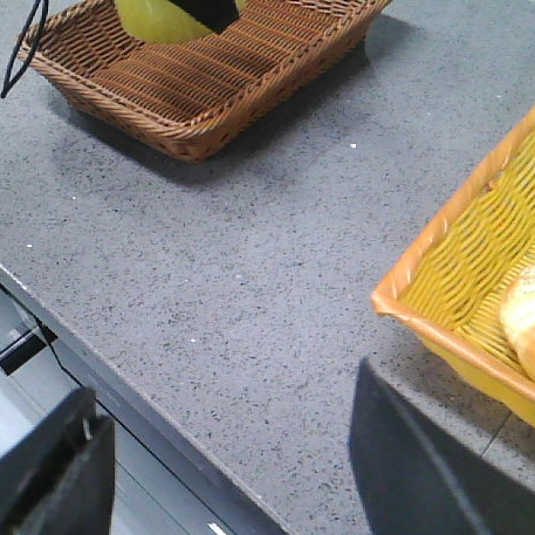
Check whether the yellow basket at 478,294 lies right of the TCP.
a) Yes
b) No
a
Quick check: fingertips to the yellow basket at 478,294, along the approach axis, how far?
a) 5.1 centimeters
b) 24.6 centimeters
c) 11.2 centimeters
b
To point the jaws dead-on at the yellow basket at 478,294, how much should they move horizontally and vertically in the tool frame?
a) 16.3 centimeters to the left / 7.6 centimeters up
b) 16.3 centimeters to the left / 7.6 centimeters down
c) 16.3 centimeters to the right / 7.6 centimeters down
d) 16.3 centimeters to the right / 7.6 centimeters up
c
